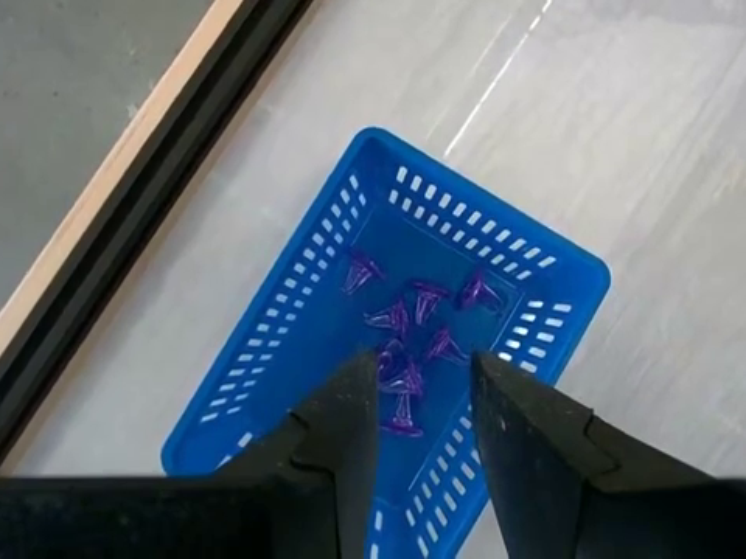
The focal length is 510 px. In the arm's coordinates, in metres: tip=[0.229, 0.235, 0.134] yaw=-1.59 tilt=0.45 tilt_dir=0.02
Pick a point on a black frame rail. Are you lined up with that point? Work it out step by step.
Black frame rail: pixel (22, 378)
Going straight down, the gripper lands at: (408, 353)
Offset right in the image ≈ -0.180 m
Offset up in the image ≈ -0.010 m
Image right, in the arm's axes = (cos(yaw), sin(yaw)) = (cos(-1.59), sin(-1.59)) = (-0.019, -1.000)
Image up, in the arm's axes = (-sin(yaw), cos(yaw)) = (1.000, -0.019)
Move = offset right × image right + offset up × image up = -0.180 × (-0.019, -1.000) + (-0.010) × (1.000, -0.019) = (-0.007, 0.180) m
Goal = tip + move = (0.229, 0.235) + (-0.007, 0.180) = (0.222, 0.415) m
Length of the move = √((-0.007)² + 0.180²) = 0.180 m
Lined up (within 0.02 m)? 0.180 ≥ 0.02, so no
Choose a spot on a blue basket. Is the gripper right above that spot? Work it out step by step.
Blue basket: pixel (398, 208)
Going straight down, the gripper lands at: (408, 353)
Offset right in the image ≈ -0.004 m
Offset up in the image ≈ 0.069 m
Image right, in the arm's axes = (cos(yaw), sin(yaw)) = (cos(-1.59), sin(-1.59)) = (-0.019, -1.000)
Image up, in the arm's axes = (-sin(yaw), cos(yaw)) = (1.000, -0.019)
Move = offset right × image right + offset up × image up = -0.004 × (-0.019, -1.000) + 0.069 × (1.000, -0.019) = (0.069, 0.003) m
Goal = tip + move = (0.229, 0.235) + (0.069, 0.003) = (0.298, 0.238) m
Length of the move = √(0.069² + 0.003²) = 0.069 m
Lined up (within 0.02 m)? 0.069 ≥ 0.02, so no
